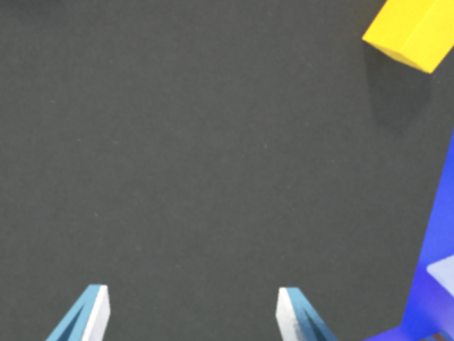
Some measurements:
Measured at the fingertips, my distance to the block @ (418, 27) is 31.3 cm.
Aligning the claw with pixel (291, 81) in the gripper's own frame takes 9.4 cm right and 3.6 cm up.
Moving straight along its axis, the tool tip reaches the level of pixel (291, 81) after 27.9 cm.
